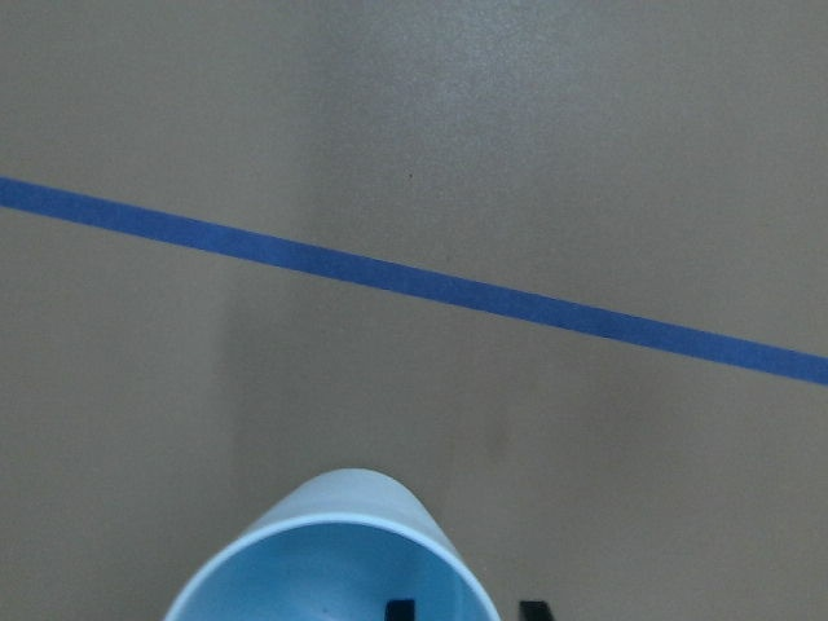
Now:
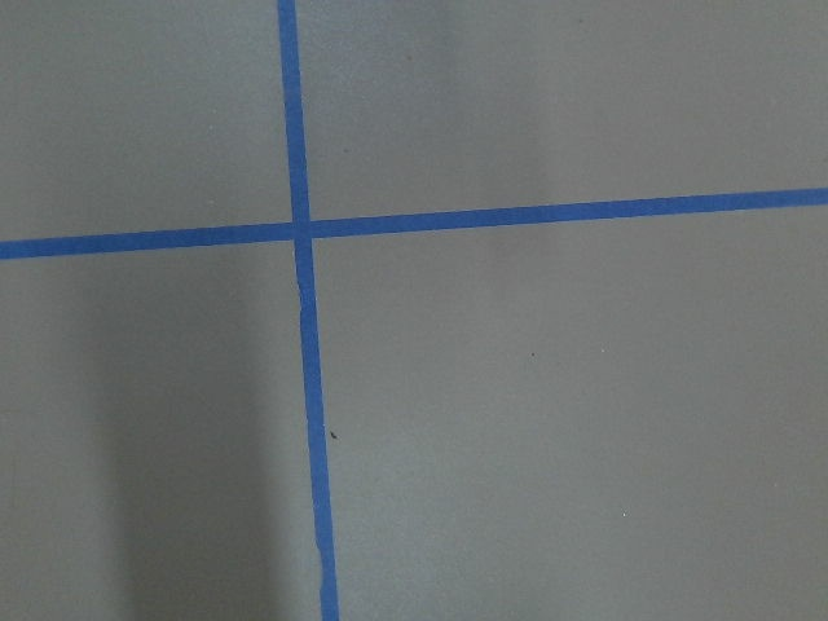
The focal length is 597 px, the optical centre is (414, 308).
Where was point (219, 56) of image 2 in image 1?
out of view
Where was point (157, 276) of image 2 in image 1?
[769, 424]
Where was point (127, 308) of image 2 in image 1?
[715, 459]
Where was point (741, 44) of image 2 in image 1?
out of view
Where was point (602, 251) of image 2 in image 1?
out of view
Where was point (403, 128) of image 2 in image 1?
out of view
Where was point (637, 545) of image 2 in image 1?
out of view
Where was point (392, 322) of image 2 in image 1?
out of view
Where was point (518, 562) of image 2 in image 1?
out of view
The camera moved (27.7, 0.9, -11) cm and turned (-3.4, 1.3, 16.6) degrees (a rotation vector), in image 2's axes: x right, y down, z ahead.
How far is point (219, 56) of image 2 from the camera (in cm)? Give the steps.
In image 1: out of view, so can't triangulate
Depth by eye ≈ 33.5 cm
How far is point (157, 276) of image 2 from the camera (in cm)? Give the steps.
In image 1: (769, 424)
Lens distortion: small
Corrected for the turn = (769, 424) rotated by (3.4, -1.3, -16.6) degrees = (762, 285)
Disparity in x = 762 − 157 = 605 px
Pixels from centre = 762 − 414 = 348 px
Depth = (focal length × move right − pixels from centre × move ahead) ÷ disparity = (597 × 27.7 − 348 × (-11)) ÷ 605 = (16536.9 − (-3828)) ÷ 605 = 20364.9 ÷ 605 = 33.7 cm
